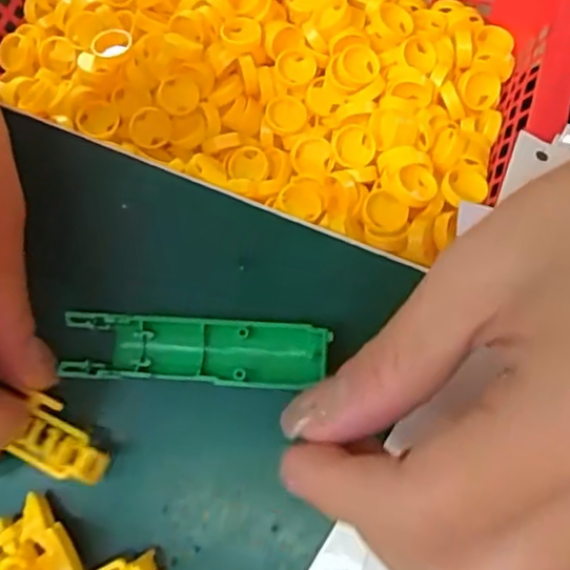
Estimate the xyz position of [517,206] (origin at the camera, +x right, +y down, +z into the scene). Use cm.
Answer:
(5.5, -1.9, 15.8)

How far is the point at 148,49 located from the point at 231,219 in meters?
0.13

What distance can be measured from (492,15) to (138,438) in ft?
0.83

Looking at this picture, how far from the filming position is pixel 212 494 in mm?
209

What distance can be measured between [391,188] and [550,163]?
6.8 cm

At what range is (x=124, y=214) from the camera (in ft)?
0.73

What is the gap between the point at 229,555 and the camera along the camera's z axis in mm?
207

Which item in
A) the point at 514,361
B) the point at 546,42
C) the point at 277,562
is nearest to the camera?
the point at 514,361

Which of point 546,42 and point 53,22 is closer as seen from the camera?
point 546,42

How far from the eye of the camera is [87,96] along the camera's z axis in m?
0.31

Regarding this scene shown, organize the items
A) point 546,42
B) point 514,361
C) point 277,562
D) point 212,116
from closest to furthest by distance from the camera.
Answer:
point 514,361 < point 277,562 < point 546,42 < point 212,116

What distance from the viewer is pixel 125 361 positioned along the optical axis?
0.21 metres

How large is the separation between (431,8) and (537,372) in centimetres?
24.5

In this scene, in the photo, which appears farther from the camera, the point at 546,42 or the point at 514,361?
the point at 546,42

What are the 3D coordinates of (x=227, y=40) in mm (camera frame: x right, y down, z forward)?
(-27, -117, 304)

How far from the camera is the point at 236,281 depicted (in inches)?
8.58

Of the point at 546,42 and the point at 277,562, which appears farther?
the point at 546,42

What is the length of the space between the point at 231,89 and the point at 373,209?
9.2 cm

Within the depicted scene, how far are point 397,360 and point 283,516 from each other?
2.79 inches

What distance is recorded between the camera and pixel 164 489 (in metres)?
0.21

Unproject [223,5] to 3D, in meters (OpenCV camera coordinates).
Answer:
(-0.030, -0.135, 0.304)

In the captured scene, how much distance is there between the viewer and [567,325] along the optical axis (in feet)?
0.44

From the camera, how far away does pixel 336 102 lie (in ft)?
1.02
